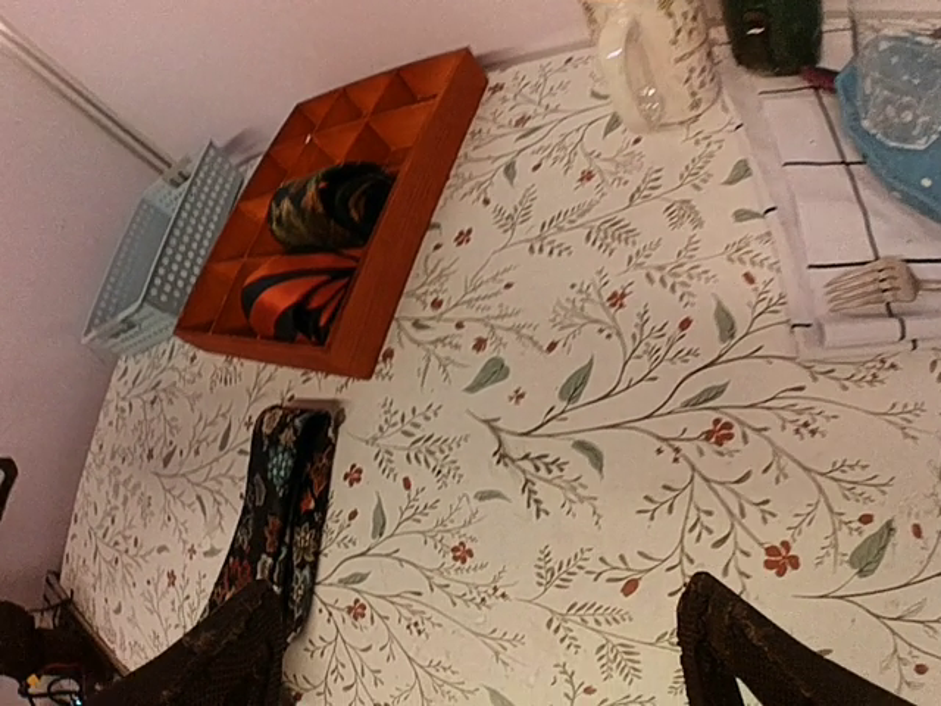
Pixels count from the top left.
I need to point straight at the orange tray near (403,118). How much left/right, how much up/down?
6.6 cm left and 9.9 cm up should do it.

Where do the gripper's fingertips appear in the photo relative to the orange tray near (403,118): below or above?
The gripper's fingertips appear below the orange tray near (403,118) in the photo.

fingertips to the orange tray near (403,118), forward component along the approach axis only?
Approximately 43.4 cm.

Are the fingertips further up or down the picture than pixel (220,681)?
In the picture, the fingertips appear further up.

